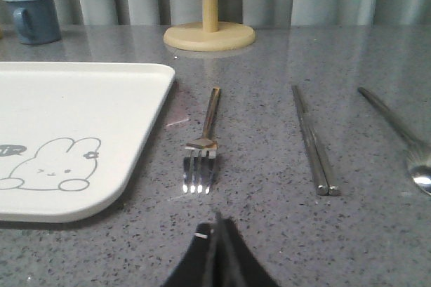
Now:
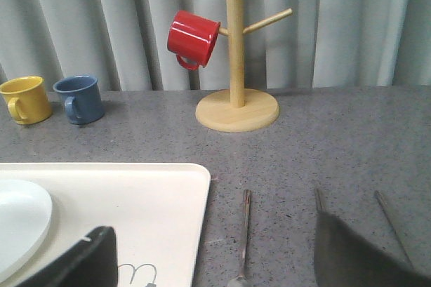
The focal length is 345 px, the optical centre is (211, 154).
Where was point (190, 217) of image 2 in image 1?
[148, 105]
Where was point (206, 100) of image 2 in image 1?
[176, 27]
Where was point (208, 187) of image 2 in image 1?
[171, 81]
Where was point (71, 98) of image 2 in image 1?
[21, 9]
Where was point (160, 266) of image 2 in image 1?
[106, 139]
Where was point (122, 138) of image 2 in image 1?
[78, 53]
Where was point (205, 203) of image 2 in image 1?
[166, 90]
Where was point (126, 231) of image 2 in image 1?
[69, 114]
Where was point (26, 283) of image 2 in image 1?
on the gripper
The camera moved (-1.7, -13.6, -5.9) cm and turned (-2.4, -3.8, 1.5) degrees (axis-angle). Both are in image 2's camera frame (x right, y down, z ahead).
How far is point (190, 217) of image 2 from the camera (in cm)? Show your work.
In image 1: (148, 105)
Lens distortion: small
Corrected for the turn = (148, 105) rotated by (2.4, 3.8, -1.5) degrees = (170, 92)
Parallax in y = 92 − 217 = -125 px
Pixels from centre = 92 − 154 = -62 px
Depth = (focal length × move down − pixels from centre × move ahead) / parallax = (345 × (-13.6) − (-62) × (-5.9)) / (-125) = (-4692 − 365.8) / (-125) = -5057.8 / (-125) = 40.5 cm
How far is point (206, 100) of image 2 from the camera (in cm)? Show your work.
In image 1: (176, 27)
Lens distortion: small
Corrected for the turn = (176, 27) rotated by (2.4, 3.8, -1.5) degrees = (195, 12)
Parallax in y = 12 − 100 = -88 px
Pixels from centre = 12 − 154 = -142 px
Depth = (focal length × move down − pixels from centre × move ahead) / parallax = (345 × (-13.6) − (-142) × (-5.9)) / (-88) = (-4692 − 837.8) / (-88) = -5529.8 / (-88) = 62.8 cm
